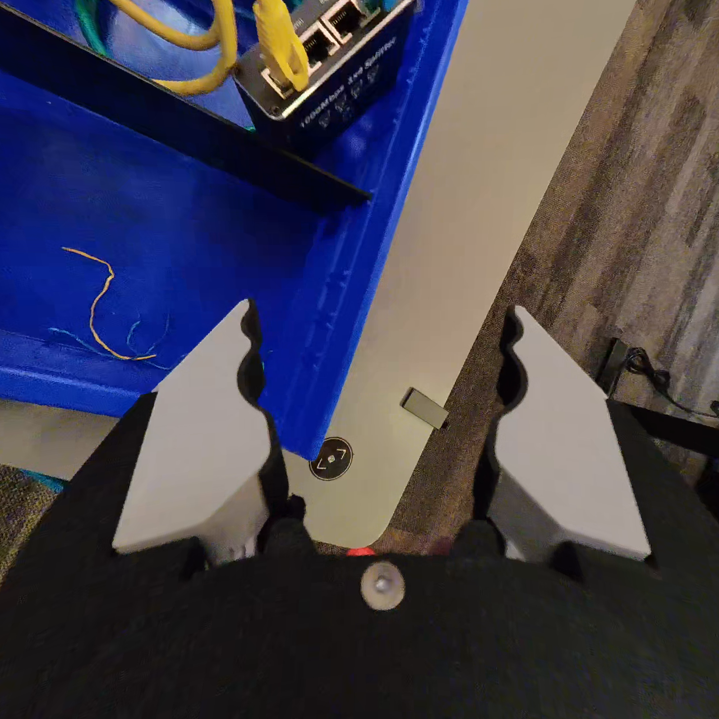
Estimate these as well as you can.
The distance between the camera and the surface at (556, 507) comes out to 6.3 cm.
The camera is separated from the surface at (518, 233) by 31.6 cm.
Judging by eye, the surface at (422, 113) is 16.5 cm from the camera.
